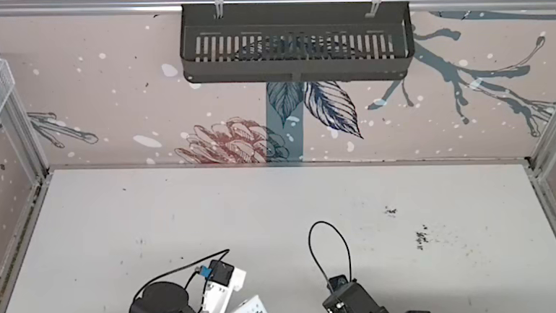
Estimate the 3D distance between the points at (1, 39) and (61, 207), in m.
0.368
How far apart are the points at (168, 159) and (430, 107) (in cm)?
63.0
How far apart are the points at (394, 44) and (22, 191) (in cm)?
91.0
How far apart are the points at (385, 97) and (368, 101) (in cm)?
3.7
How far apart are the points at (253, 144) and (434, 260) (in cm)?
49.5
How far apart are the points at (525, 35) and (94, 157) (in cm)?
99.2
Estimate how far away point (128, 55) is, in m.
1.092
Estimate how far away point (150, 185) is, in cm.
123.1
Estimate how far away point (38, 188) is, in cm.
128.6
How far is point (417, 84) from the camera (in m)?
1.137
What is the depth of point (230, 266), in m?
0.732
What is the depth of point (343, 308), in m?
0.754
